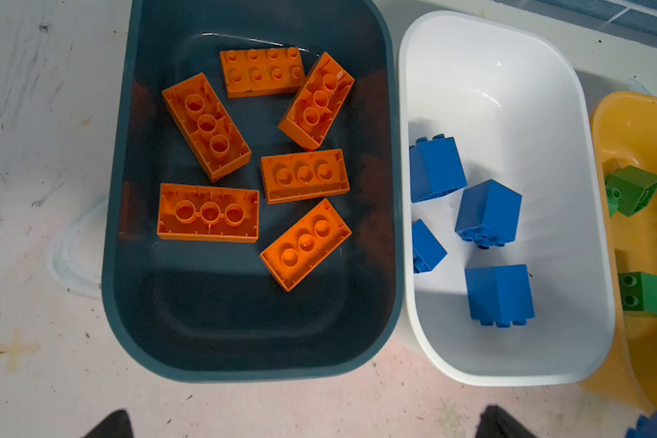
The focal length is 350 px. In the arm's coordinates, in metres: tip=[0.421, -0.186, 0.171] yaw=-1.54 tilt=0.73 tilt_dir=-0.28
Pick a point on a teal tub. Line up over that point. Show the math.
Teal tub: pixel (239, 311)
Going straight down, the gripper lands at: (250, 361)
Gap right in the image ~ -0.001 m
Gap up in the image ~ 0.023 m
Image right, in the arm's axes = (cos(yaw), sin(yaw)) = (cos(-1.54), sin(-1.54)) = (0.031, -1.000)
Image up, in the arm's axes = (-sin(yaw), cos(yaw)) = (1.000, 0.031)
Move = gap right * image right + gap up * image up = -0.001 * (0.031, -1.000) + 0.023 * (1.000, 0.031) = (0.023, 0.002) m
New position = tip + move = (0.421, -0.186) + (0.023, 0.002) = (0.444, -0.184) m
Distance to move = sqrt(0.023**2 + 0.002**2) = 0.023 m
Lined up to begin with (within 0.02 m)? 0.023 >= 0.02, so no
